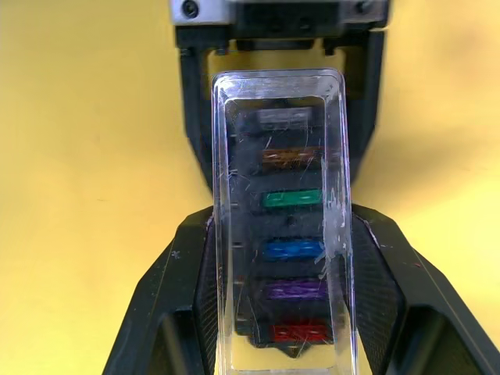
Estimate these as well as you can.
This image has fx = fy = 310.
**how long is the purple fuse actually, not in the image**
About 0.018 metres, I think.

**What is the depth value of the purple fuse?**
0.095 metres from the camera.

